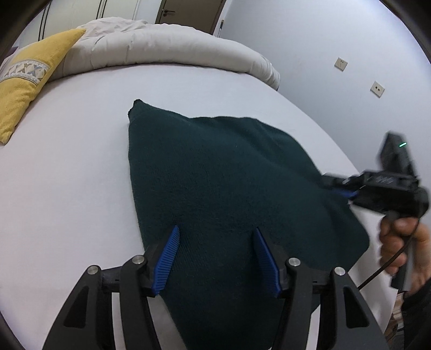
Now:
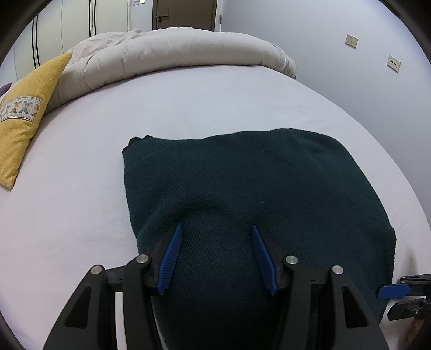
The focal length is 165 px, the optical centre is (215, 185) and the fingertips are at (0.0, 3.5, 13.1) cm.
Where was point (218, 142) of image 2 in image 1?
[202, 121]
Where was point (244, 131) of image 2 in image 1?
[221, 116]
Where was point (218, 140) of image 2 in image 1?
[201, 120]
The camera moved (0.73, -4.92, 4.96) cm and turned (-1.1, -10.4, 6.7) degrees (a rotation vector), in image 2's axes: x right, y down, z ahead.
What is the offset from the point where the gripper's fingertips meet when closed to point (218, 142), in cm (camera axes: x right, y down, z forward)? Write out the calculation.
Match in image 1: (202, 121)
Lens distortion: too large to triangulate
Estimated depth ≈ 16.5 cm
Right of the camera = (x − centre x) × depth ÷ focal length = (218 − 215) × 16.5 ÷ 165 = 0.3 cm
Down from the camera = (y − centre y) × depth ÷ focal length = (142 − 185) × 16.5 ÷ 165 = -4.3 cm
Offset = (right, down, depth) − fingertips = (0.3, -4.3, 16.5) − (0.0, 3.5, 13.1) = (0.3, -7.8, 3.4) cm
If I closed now, would that point be between the fingertips? no
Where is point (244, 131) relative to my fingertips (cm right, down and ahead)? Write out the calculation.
Match in image 1: (221, 116)
Lens distortion: too large to triangulate
Estimated depth ≈ 17.7 cm
Right of the camera ≈ 3.3 cm
Down from the camera ≈ -6.1 cm
Offset = (right, down, depth) − fingertips = (3.3, -6.1, 17.7) − (0.0, 3.5, 13.1) = (3.3, -9.6, 4.6) cm
If I closed now, would that point be between the fingertips? no
